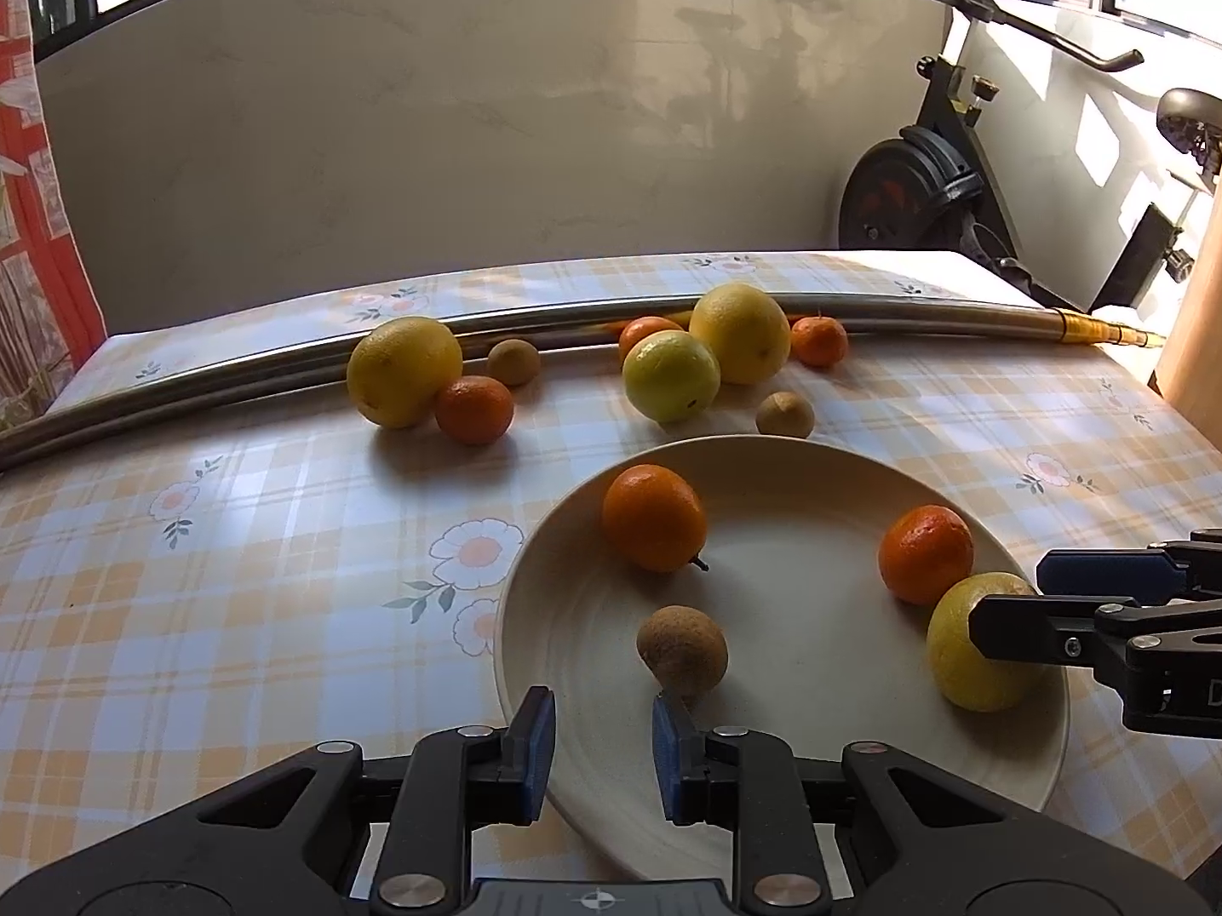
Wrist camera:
the tangerine located at column 651, row 509 grip opening: 4.0 cm
width (the small brown fruit located at column 679, row 644): 2.4 cm
the tangerine located at column 651, row 509 distance from viewpoint: 22.0 cm
est. distance the small brown fruit located at column 679, row 644 to the exercise bike located at column 926, row 190: 128.9 cm
nearer the camera, the exercise bike located at column 926, row 190 or the cream plate: the cream plate
